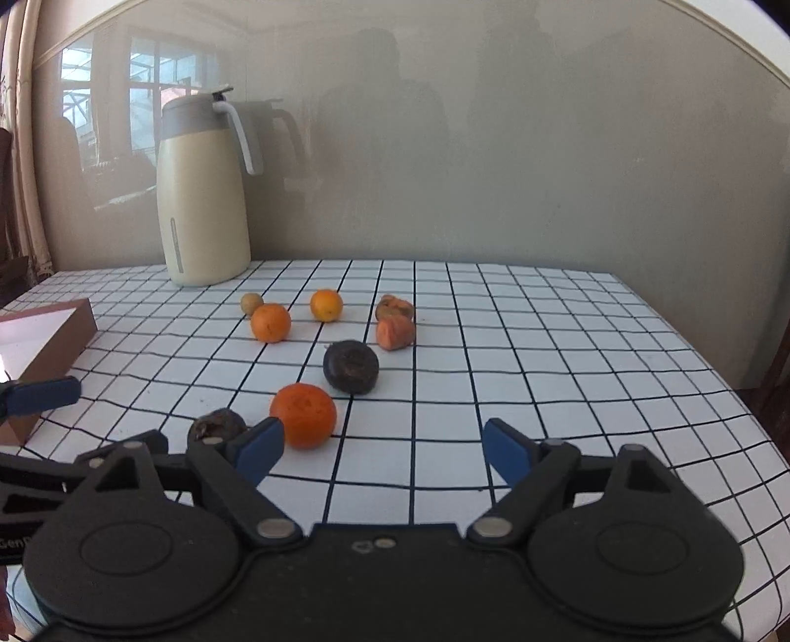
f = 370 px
Q: What's the distance between the cream thermos jug near column 198, row 175 and the dark fruit near column 349, row 362 in millimeters? Number only.
A: 337
Q: How wide do my fingers need to spread to hold the dark fruit near column 349, row 362 in millimeters? Number only.
A: 42
Q: which one is more distant the dark fruit near column 349, row 362 or the orange near column 305, row 409
A: dark fruit
Q: Of the box near column 69, row 328 and the cream thermos jug near column 198, row 175, which has the smaller depth?
A: box
